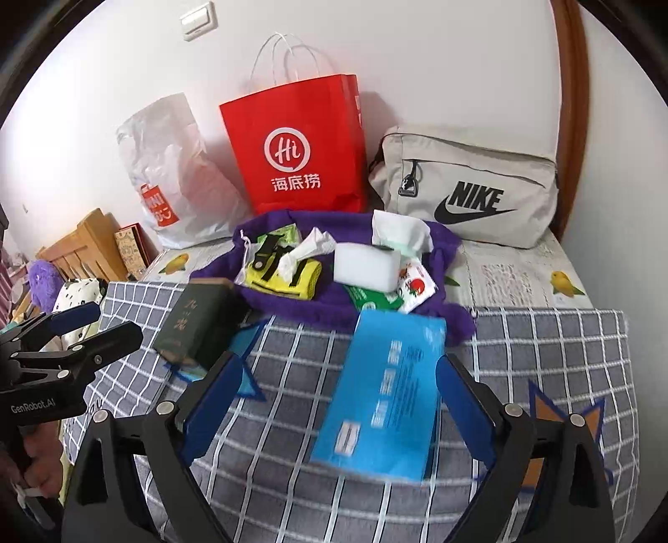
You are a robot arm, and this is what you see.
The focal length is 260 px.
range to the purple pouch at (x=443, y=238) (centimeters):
36.3
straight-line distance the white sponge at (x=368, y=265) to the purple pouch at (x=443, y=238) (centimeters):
14.3
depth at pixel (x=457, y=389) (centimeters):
8.7
